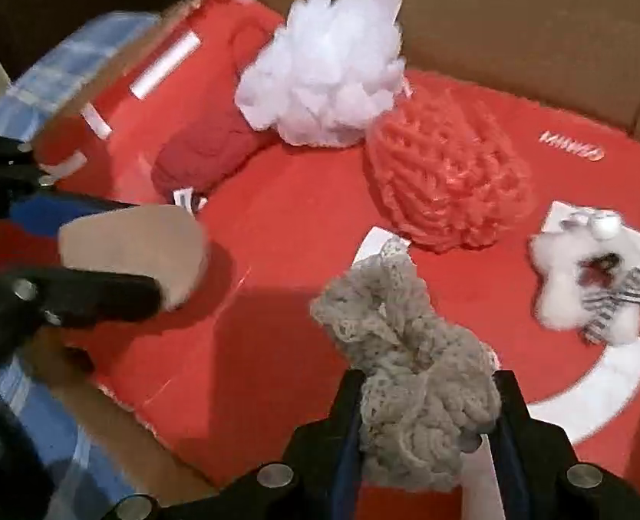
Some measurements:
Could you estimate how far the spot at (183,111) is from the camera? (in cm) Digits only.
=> 28.3
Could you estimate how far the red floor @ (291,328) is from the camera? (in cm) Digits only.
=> 20.4
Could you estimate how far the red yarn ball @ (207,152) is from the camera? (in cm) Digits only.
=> 24.4
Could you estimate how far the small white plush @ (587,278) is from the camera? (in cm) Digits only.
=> 17.1
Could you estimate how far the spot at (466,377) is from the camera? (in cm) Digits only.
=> 10.7
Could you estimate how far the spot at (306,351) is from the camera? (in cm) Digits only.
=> 19.6
